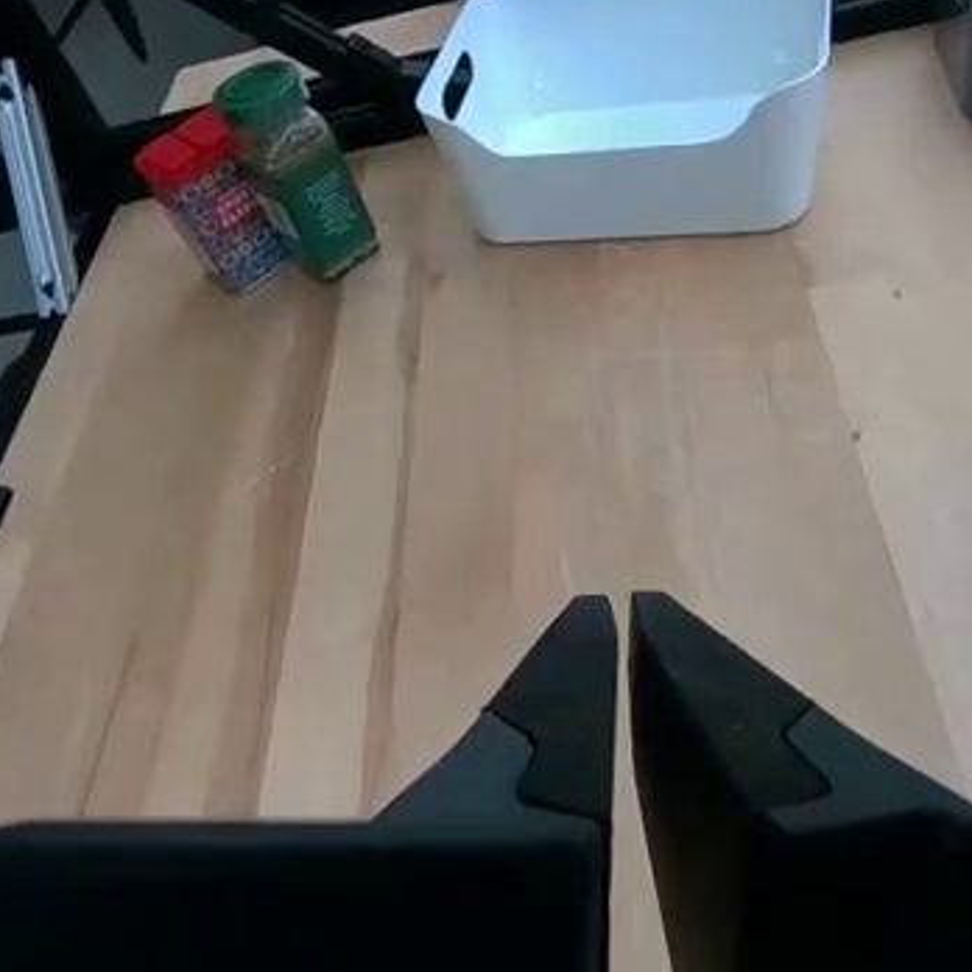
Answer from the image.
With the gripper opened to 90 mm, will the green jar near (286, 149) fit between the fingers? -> yes
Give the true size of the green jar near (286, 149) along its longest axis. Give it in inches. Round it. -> 4 in
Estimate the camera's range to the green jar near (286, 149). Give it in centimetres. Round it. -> 45 cm
